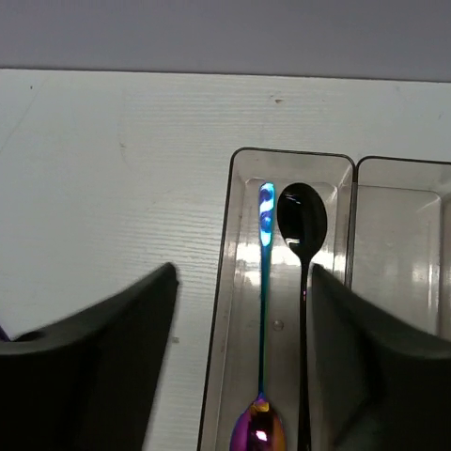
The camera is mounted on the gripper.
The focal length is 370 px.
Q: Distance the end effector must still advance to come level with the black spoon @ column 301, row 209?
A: About 10.3 cm, forward only.
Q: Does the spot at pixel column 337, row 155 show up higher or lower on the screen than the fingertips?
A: In the picture, the spot at pixel column 337, row 155 appears higher than the fingertips.
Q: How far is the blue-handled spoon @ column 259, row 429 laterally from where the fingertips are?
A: Maybe 0.7 cm to the right.
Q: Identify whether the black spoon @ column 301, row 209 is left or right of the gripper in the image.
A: Right, no doubt.
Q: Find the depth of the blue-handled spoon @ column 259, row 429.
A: Approximately 24.9 cm.
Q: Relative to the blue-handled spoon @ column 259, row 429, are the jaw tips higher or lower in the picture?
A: In the picture, the jaw tips appear higher than the blue-handled spoon @ column 259, row 429.
